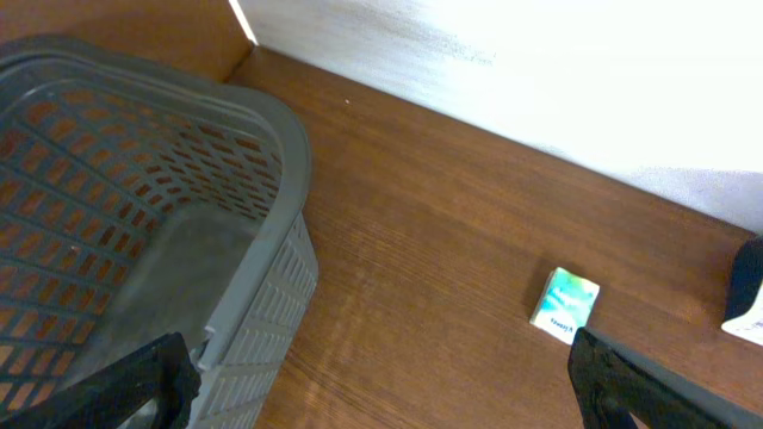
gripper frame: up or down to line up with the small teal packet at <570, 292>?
down
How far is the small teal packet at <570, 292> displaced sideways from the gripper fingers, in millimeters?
right by 223
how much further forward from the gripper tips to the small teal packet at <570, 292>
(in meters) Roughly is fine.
0.30
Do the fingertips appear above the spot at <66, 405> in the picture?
yes
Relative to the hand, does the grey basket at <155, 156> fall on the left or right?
left
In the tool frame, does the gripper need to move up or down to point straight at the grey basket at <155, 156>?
down
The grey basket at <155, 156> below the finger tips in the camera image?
no
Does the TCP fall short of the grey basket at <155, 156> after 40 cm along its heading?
no
